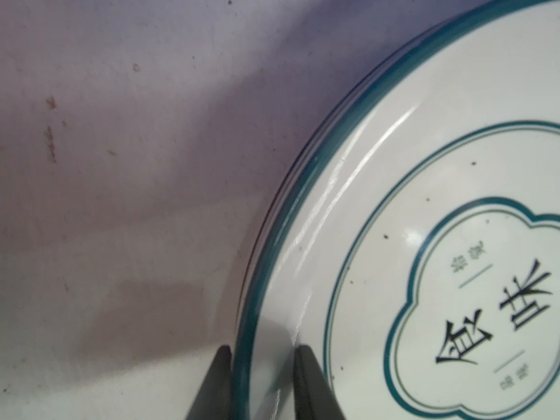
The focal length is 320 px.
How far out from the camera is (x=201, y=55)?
91mm

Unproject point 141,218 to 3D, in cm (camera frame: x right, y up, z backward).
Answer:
(-4.4, -0.2, -10.0)

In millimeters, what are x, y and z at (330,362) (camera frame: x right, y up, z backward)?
(16, -45, -108)

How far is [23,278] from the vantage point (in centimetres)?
9.6

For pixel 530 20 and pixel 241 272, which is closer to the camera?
pixel 530 20

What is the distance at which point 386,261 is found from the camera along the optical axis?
10.4 cm

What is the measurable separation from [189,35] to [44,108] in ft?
0.148

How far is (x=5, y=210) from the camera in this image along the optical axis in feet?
0.295

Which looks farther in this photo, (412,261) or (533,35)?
(412,261)

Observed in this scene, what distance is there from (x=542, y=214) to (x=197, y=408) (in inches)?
4.88

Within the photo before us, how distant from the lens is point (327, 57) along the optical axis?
3.97 inches

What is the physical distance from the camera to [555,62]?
0.301 ft

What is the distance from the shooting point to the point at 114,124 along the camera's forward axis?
0.091m

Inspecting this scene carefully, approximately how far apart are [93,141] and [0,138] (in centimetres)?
2.4

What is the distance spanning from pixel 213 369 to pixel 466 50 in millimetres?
98

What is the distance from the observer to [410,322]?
11.4 cm

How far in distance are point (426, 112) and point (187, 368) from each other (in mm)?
110

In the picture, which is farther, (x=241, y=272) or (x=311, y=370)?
(x=241, y=272)

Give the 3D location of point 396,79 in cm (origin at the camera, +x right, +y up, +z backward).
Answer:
(2.7, 2.8, -7.4)

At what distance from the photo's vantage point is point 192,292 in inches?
4.41

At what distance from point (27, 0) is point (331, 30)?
8.5cm
